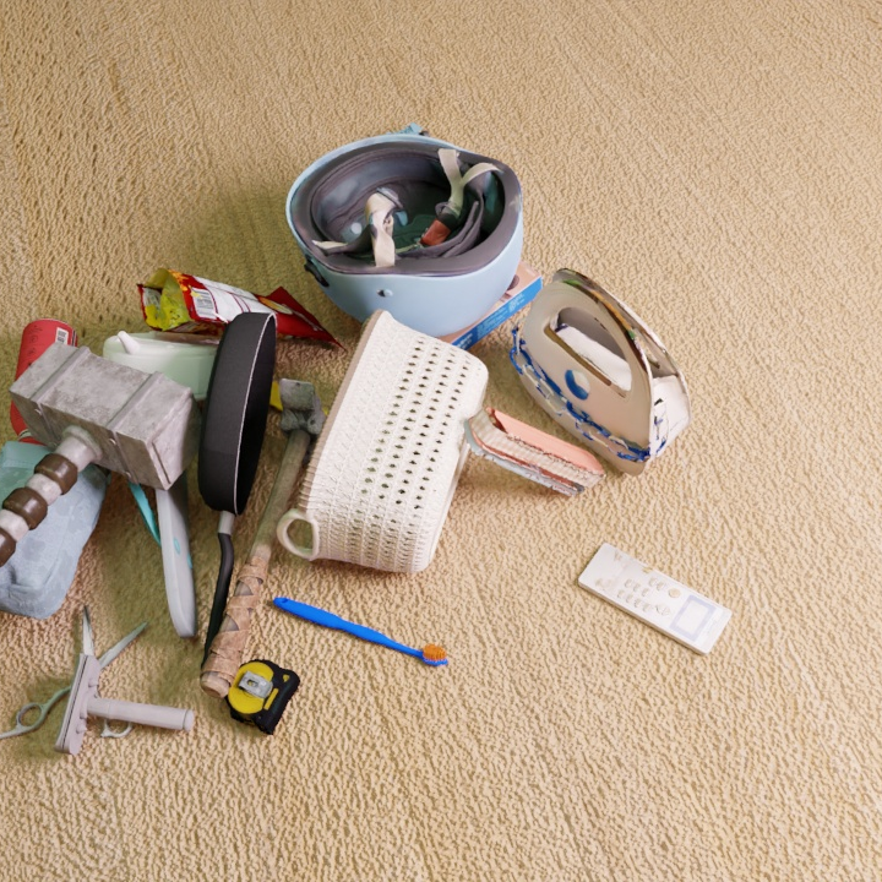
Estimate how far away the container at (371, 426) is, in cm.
108.8
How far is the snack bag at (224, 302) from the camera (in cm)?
122.4
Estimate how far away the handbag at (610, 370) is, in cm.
109.6
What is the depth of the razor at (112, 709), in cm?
102.8
